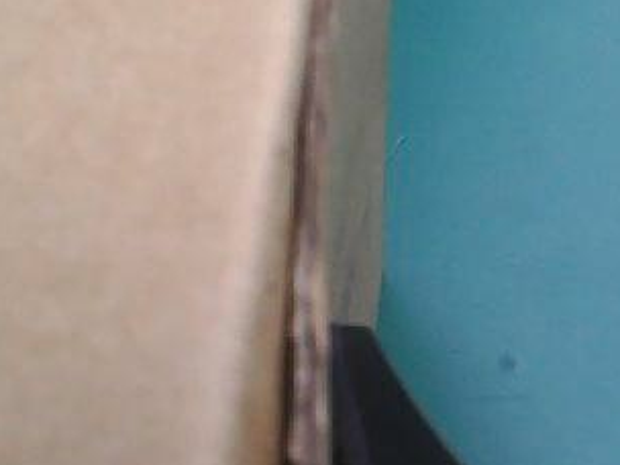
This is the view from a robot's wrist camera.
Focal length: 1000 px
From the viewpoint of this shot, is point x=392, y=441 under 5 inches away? yes
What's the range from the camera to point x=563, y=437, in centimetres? That's 23.4 centimetres.
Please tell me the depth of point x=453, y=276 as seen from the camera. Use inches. It's roughly 10.0 inches from the lens.
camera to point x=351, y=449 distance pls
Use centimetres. 9.2 centimetres.
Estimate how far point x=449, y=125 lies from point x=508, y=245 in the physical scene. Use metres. That's roughly 0.037 metres.
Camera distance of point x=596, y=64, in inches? The camera is 10.5 inches from point x=596, y=64.
